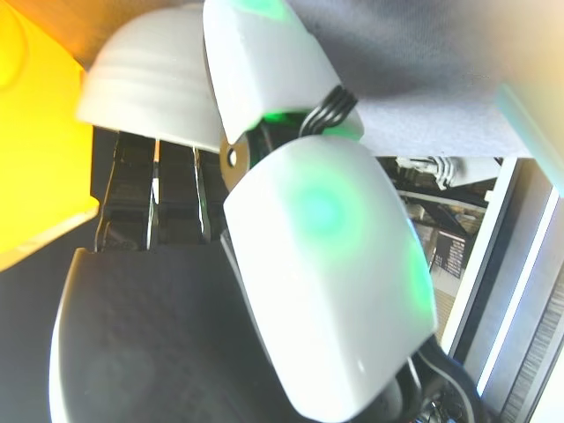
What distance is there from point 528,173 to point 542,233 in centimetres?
9.5

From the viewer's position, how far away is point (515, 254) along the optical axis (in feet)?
1.323

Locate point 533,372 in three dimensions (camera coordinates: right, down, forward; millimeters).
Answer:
(339, 197, 358)

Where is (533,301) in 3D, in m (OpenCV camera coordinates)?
(0.346, 0.103, 0.371)

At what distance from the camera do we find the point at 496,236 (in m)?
0.434

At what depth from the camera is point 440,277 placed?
2055mm

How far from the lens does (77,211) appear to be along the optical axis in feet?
0.717

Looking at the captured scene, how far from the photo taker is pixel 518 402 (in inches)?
14.37

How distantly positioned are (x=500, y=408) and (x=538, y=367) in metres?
0.083

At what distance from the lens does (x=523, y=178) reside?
40.9cm

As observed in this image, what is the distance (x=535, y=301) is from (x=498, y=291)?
51 mm

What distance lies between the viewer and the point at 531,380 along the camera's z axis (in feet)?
1.173

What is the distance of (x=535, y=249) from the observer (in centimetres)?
37.8

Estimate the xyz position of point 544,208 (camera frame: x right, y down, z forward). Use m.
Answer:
(0.364, -0.027, 0.374)

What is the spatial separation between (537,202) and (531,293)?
0.424 ft

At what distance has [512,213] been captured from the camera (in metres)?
0.418
